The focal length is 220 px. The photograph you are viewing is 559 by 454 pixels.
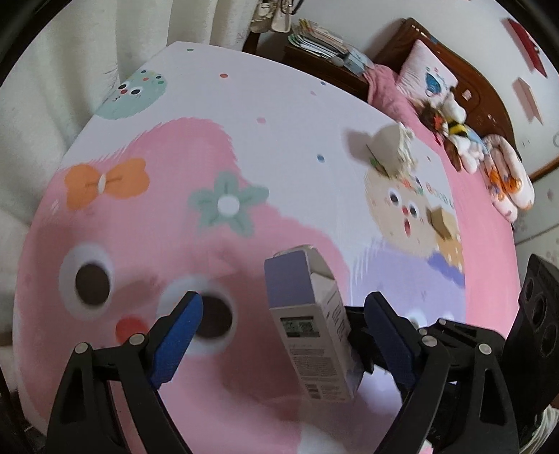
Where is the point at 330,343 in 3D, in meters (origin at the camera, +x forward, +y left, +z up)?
(0.102, -0.026, -0.061)

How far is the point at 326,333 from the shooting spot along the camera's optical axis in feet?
0.335

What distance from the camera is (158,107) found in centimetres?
21.2

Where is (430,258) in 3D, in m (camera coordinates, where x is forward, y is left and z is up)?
(0.276, -0.228, -0.045)

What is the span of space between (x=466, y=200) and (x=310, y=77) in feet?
2.892

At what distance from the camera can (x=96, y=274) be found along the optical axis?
137mm

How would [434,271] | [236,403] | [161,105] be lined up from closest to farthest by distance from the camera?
[236,403] → [161,105] → [434,271]

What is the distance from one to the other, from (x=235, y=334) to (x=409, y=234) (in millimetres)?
257

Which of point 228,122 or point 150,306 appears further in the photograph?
point 228,122

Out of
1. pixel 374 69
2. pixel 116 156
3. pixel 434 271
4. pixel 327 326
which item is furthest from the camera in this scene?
pixel 374 69

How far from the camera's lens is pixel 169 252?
0.550ft

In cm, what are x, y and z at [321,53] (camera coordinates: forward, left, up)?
(77.1, -18.7, 79.8)

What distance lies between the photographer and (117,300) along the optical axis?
0.452 feet

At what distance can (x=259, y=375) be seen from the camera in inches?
6.10

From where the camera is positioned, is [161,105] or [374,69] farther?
[374,69]

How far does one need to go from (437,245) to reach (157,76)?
50.5 cm

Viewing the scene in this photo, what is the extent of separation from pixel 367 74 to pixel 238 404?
48.82 inches

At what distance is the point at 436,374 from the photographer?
0.045 metres

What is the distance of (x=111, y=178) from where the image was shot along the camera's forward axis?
0.550 feet

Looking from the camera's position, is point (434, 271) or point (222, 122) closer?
point (222, 122)

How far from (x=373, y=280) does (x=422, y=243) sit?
0.413 ft

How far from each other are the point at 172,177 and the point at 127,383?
18.3 centimetres

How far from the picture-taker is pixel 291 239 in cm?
20.9
